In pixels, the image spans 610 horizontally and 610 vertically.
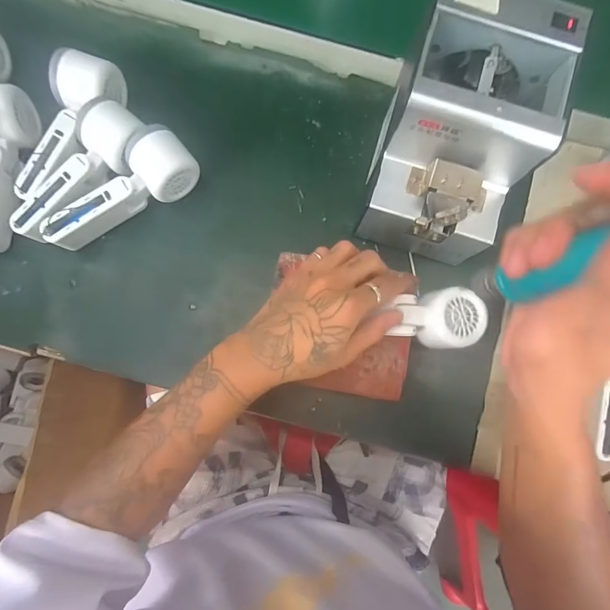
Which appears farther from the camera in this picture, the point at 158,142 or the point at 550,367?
the point at 158,142

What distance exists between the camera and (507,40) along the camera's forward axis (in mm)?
322

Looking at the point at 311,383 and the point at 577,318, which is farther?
the point at 311,383

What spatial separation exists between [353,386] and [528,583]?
0.699 feet

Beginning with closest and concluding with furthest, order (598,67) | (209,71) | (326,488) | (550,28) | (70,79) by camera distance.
(550,28) < (70,79) < (209,71) < (326,488) < (598,67)

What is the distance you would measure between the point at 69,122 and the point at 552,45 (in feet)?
1.460

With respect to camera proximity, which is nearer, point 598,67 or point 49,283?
point 49,283

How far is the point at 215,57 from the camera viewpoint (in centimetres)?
44.3

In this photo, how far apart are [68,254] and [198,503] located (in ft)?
1.178

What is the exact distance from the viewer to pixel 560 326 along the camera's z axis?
193mm

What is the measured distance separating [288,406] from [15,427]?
76.0cm

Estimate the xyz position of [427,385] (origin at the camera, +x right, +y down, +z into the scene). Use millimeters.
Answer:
(139, 94, 411)

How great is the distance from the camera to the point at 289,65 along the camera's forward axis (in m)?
0.446

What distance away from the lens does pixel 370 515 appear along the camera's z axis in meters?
0.501

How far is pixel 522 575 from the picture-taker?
290 millimetres

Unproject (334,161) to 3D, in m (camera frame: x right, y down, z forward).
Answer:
(0.034, -0.164, 0.438)

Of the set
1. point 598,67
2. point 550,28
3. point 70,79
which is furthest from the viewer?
point 598,67

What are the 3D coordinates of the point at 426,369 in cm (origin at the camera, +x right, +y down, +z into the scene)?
(13.8, 7.5, 41.2)

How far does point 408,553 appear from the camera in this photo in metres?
0.465

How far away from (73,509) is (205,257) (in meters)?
0.269

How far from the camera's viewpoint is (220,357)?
0.979ft

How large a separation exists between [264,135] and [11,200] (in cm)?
27.8

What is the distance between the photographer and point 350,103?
44.8cm
